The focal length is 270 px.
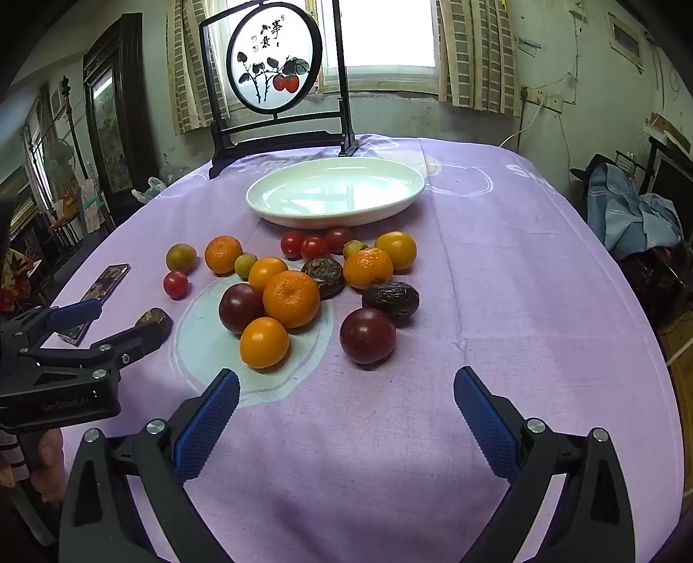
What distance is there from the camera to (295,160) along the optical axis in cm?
54.0

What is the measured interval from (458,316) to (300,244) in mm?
169

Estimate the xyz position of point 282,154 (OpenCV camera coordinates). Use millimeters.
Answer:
(-165, -354, 591)

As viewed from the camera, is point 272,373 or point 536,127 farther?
point 536,127

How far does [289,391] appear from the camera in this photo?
17.4 centimetres

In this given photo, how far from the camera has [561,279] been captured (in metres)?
0.223

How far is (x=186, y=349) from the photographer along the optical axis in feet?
0.666

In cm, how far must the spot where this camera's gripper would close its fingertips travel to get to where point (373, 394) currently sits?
5.1

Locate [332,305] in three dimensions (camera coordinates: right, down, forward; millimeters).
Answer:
(-13, 9, 230)

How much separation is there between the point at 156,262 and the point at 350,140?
1.518 feet

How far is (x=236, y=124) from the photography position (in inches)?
41.89

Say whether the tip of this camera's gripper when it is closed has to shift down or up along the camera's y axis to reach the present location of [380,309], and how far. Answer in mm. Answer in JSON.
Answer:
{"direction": "up", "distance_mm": 26}

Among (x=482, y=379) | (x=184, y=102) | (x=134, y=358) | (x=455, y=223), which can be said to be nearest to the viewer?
(x=134, y=358)

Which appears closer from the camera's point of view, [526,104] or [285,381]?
[285,381]

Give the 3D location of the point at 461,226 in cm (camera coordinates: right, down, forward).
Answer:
(14.0, -8.5, 30.2)

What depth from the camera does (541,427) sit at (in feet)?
0.196

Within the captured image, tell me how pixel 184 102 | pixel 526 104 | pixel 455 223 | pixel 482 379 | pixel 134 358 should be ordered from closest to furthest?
pixel 134 358 → pixel 482 379 → pixel 455 223 → pixel 526 104 → pixel 184 102

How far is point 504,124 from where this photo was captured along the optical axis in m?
0.830

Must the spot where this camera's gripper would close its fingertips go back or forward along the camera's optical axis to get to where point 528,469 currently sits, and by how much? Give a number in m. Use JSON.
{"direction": "back", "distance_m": 0.084}

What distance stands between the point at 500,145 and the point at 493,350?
1.163m

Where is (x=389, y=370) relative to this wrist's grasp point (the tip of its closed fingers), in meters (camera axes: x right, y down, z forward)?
(0.028, 0.016, 0.050)

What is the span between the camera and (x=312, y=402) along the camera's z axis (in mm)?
167

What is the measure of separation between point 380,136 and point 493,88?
56.1cm

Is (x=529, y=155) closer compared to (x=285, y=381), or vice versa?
(x=285, y=381)

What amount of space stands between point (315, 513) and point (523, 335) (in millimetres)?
200

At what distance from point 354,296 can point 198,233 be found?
10.81 inches

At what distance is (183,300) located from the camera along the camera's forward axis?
0.822ft
